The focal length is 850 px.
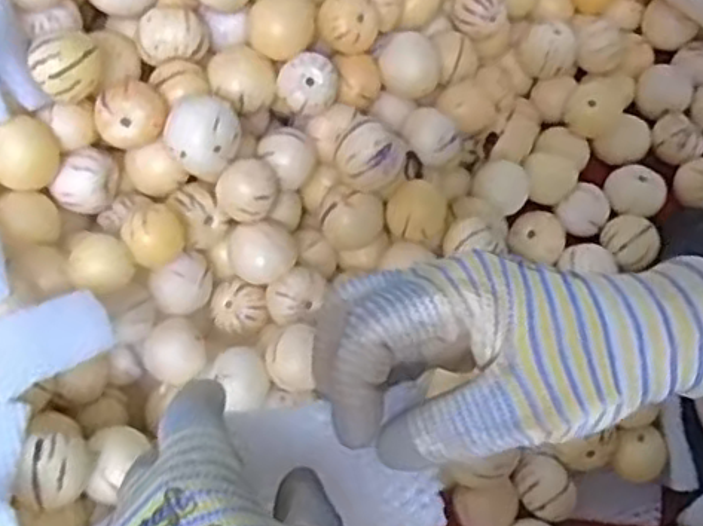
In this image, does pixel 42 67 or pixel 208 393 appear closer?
pixel 208 393

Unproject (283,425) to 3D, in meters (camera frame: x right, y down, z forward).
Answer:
(-0.026, 0.061, 0.317)

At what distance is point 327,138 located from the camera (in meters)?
0.72

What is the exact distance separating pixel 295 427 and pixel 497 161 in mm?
519

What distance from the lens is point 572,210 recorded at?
2.640 feet

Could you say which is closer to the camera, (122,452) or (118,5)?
(122,452)

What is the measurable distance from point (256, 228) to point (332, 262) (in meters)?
0.08

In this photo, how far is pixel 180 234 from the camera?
663mm

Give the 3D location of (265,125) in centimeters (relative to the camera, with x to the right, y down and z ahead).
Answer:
(-7.6, -11.9, 74.5)

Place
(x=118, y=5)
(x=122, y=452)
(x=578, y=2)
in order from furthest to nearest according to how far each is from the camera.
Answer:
(x=578, y=2) > (x=118, y=5) > (x=122, y=452)

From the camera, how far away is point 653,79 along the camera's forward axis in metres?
0.86

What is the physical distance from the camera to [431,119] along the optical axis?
2.422ft

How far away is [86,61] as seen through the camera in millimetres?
626

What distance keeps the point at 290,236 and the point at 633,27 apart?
454 millimetres

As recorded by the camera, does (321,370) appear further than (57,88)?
No

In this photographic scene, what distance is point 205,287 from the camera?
2.269ft

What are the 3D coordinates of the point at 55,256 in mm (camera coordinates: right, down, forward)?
(-223, -5, 640)

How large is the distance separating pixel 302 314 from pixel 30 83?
269 mm

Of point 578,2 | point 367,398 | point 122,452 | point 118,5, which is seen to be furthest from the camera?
point 578,2

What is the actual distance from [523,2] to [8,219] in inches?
20.31

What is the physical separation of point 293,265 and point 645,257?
32.9cm

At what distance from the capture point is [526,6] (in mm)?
837

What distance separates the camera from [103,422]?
2.186ft
